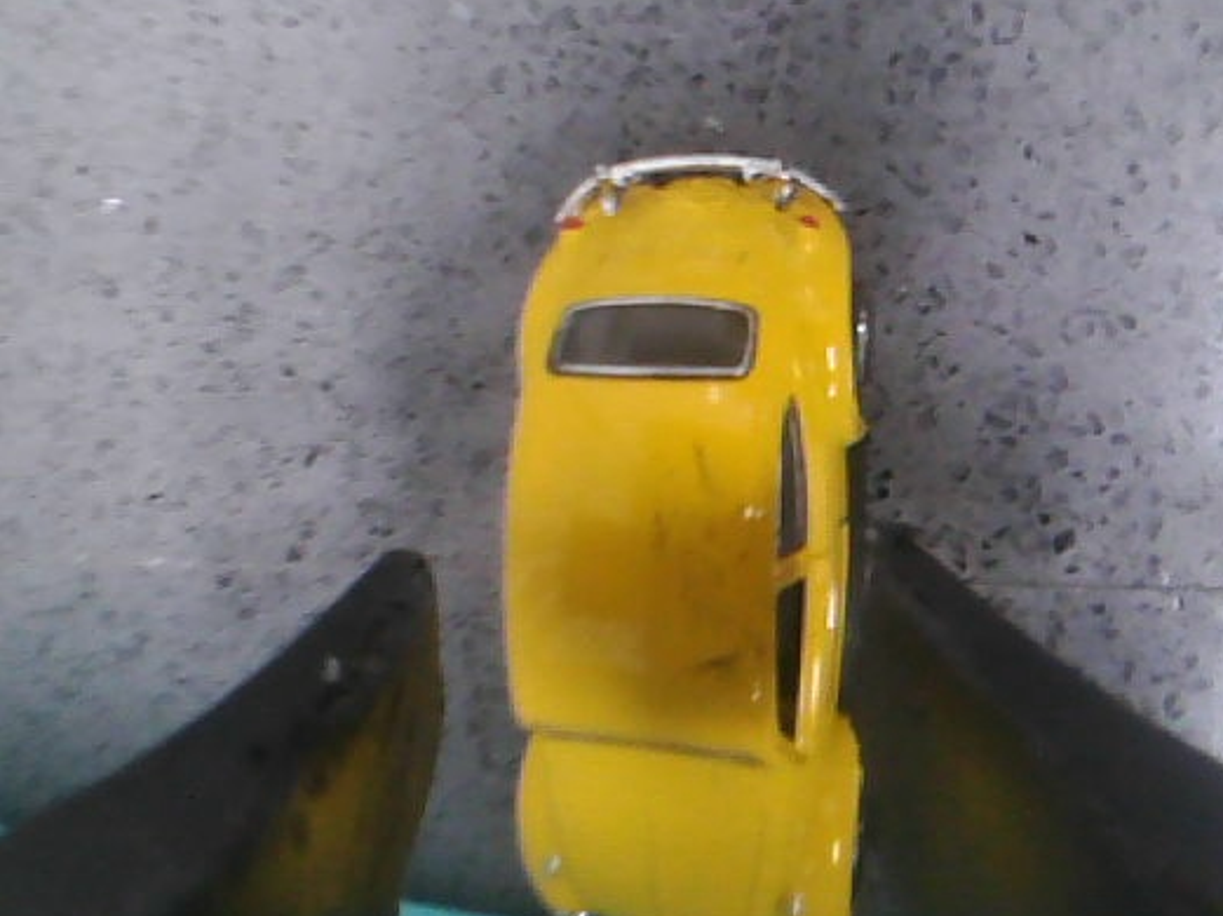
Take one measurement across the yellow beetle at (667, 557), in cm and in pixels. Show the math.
True size ≈ 3.8 cm
Edge pixels: (505, 557), (850, 559)
Size in the image = √((850 - 505)² + (559 - 557)²) = 345 px
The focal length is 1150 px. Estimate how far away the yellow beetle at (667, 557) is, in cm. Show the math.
Distance = focal length × true size / size in the image = 1150 × 3.8 / 345 = 12.7 cm
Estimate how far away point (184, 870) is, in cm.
5.6
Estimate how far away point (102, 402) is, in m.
0.20
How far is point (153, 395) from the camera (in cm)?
19.7
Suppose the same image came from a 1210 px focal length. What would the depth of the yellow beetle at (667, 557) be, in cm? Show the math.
Distance = focal length × true size / size in the image = 1210 × 3.8 / 345 = 13.3 cm
